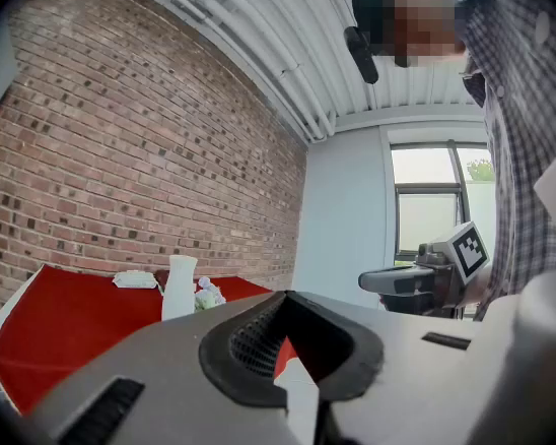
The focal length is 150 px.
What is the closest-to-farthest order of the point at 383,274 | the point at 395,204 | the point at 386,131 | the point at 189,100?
the point at 383,274 → the point at 189,100 → the point at 395,204 → the point at 386,131

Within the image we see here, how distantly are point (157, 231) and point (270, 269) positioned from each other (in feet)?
3.576

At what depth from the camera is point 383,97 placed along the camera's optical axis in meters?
1.310

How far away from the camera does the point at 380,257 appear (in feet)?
4.536

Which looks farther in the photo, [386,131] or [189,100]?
[386,131]

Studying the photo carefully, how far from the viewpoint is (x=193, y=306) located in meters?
0.374

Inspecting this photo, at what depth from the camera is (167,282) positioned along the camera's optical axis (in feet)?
1.164

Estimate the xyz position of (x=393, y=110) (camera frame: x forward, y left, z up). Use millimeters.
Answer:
(1383, -1453, 1420)

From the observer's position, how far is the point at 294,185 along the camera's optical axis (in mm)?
1850

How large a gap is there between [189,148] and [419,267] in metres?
1.128

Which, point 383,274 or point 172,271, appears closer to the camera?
point 383,274

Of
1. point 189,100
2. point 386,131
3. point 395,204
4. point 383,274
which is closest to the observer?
point 383,274

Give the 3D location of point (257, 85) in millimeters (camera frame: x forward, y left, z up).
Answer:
(1216, 217, 1362)

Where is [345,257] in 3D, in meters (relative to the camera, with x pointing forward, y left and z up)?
(1.591, -0.744, -0.391)

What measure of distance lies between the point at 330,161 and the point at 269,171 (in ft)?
3.132

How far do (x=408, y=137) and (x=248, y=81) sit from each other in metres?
2.064

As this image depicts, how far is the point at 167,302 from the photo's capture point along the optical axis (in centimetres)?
33.1

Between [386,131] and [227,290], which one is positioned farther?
[386,131]

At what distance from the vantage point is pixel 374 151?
1.586 meters

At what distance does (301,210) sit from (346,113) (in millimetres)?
1519

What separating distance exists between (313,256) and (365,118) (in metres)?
1.922

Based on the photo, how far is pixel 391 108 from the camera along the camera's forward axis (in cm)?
139.8

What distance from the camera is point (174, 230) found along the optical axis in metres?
0.796
